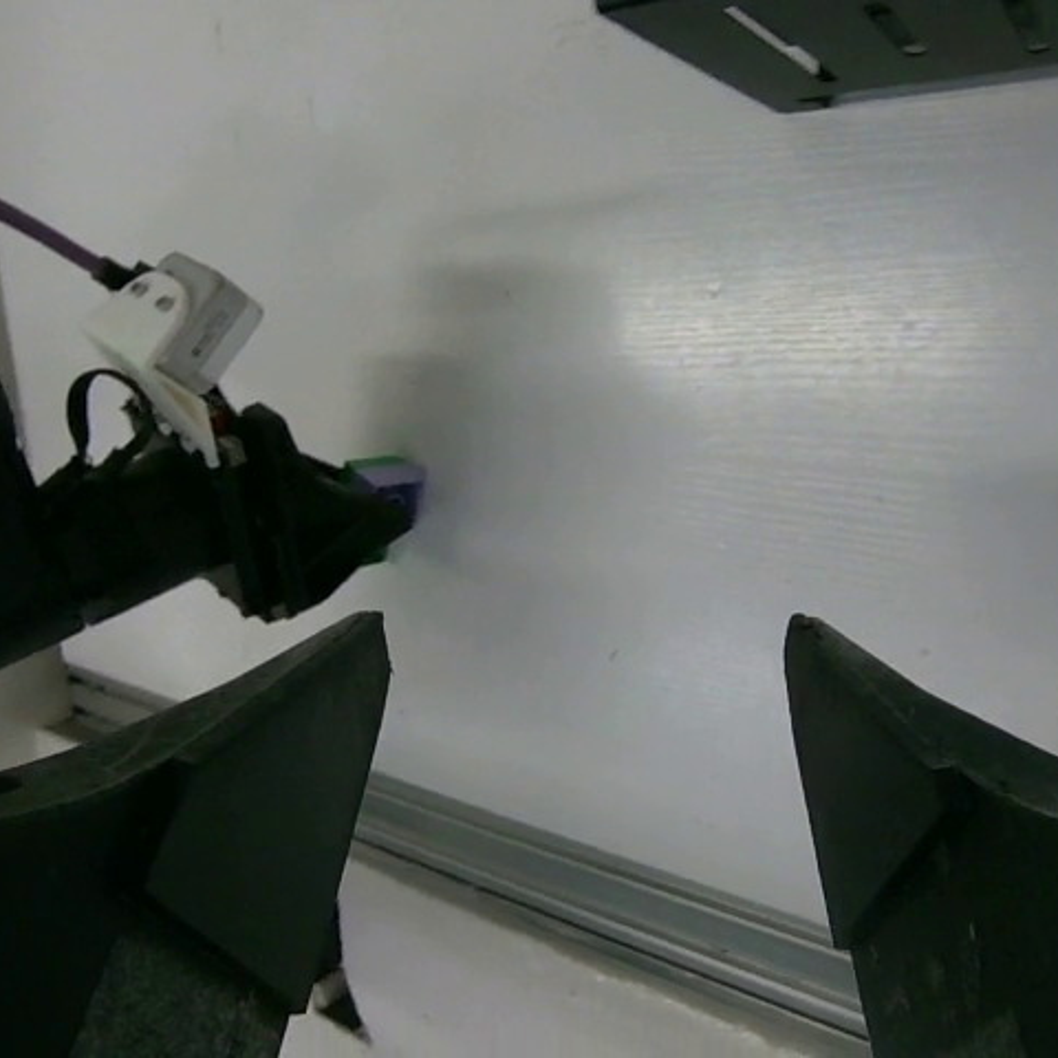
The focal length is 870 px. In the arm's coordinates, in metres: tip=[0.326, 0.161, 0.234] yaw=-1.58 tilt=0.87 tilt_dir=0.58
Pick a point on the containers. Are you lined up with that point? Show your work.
Containers: pixel (929, 45)
Going straight down, the gripper lands at: (921, 484)
Error right in the image ≈ 0.011 m
Error up in the image ≈ 0.135 m
Image right, in the arm's axes = (cos(yaw), sin(yaw)) = (cos(-1.58), sin(-1.58)) = (-0.009, -1.000)
Image up, in the arm's axes = (-sin(yaw), cos(yaw)) = (1.000, -0.009)
Move = error right * image right + error up * image up = 0.011 * (-0.009, -1.000) + 0.135 * (1.000, -0.009) = (0.135, -0.012) m
Goal = tip + move = (0.326, 0.161) + (0.135, -0.012) = (0.461, 0.149) m
Length of the move = sqrt(0.135^2 + (-0.012)^2) = 0.136 m
Lined up (within 0.02 m)? 0.136 >= 0.02, so no
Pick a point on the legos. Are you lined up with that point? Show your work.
Legos: pixel (395, 472)
Going straight down, the gripper lands at: (921, 484)
Error right in the image ≈ -0.265 m
Error up in the image ≈ -0.011 m
Image right, in the arm's axes = (cos(yaw), sin(yaw)) = (cos(-1.58), sin(-1.58)) = (-0.009, -1.000)
Image up, in the arm's axes = (-sin(yaw), cos(yaw)) = (1.000, -0.009)
Move = error right * image right + error up * image up = -0.265 * (-0.009, -1.000) + (-0.011) * (1.000, -0.009) = (-0.009, 0.265) m
Goal = tip + move = (0.326, 0.161) + (-0.009, 0.265) = (0.317, 0.426) m
Length of the move = sqrt((-0.009)^2 + 0.265^2) = 0.265 m
Lined up (within 0.02 m)? 0.265 >= 0.02, so no
